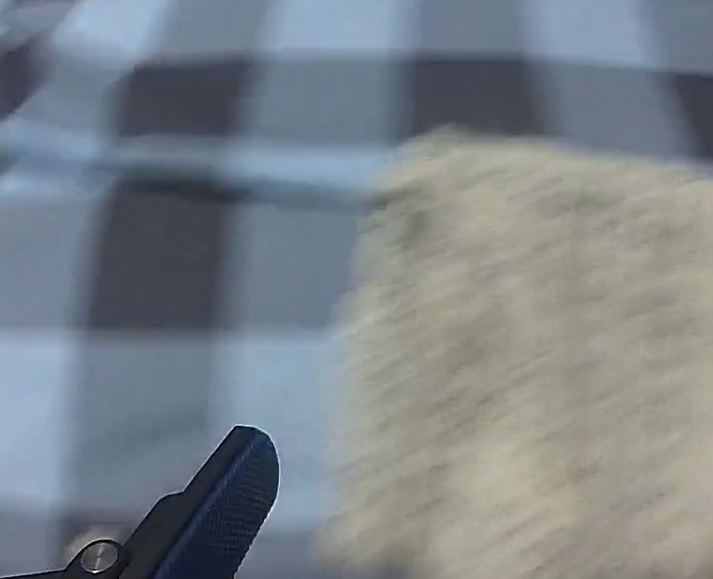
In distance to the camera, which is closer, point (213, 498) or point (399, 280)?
point (213, 498)

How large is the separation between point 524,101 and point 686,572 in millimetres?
246

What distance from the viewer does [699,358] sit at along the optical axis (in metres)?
0.217

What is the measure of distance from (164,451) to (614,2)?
36.7 centimetres

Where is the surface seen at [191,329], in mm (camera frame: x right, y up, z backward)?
(-73, -17, -244)

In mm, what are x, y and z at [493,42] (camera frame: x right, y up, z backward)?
(73, 143, -302)

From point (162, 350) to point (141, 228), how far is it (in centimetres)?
6.3

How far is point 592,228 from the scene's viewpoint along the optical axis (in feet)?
0.801

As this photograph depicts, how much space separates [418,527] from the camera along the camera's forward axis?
0.674 ft

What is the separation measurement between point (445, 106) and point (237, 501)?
0.237 metres

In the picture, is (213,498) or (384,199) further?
(384,199)

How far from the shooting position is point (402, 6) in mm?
317

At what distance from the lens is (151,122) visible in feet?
0.937

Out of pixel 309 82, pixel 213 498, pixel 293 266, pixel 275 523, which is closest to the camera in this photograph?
pixel 213 498

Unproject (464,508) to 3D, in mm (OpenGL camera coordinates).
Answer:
(38, -85, -207)

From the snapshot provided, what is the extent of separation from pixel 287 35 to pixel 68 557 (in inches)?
11.43

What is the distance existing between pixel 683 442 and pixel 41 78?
406 millimetres

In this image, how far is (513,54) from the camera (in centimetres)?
29.8

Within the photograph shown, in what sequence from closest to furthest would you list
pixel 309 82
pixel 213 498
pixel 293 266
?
pixel 213 498, pixel 293 266, pixel 309 82

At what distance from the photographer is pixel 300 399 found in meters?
0.230

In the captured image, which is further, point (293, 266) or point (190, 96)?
point (190, 96)

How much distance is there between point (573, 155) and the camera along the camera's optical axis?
0.849 ft

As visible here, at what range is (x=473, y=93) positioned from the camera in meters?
0.287
